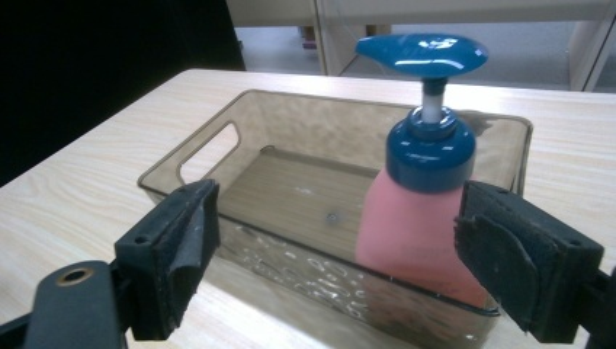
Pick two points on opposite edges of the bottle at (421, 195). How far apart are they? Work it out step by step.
Actual size: about 11.0 cm
Opposite edges: (420, 35), (422, 287)
Size in pixels = sqrt((422 - 420)^2 + (287 - 35)^2) = 252 px
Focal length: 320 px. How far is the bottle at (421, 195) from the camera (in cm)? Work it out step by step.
Depth = focal length * actual size / size in pixels = 320 * 11.0 / 252 = 14.0 cm
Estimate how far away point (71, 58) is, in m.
0.89
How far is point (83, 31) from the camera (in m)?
0.91
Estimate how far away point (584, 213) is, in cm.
24.3
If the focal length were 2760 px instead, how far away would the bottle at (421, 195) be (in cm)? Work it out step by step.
Depth = focal length * actual size / size in pixels = 2760 * 11.0 / 252 = 120.5 cm
